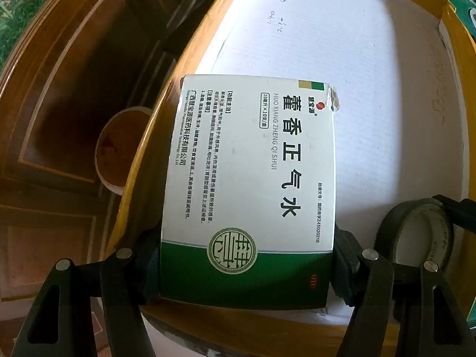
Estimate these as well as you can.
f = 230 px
What's the cardboard box @ (247, 232)'s width? Answer: about 6.9 cm
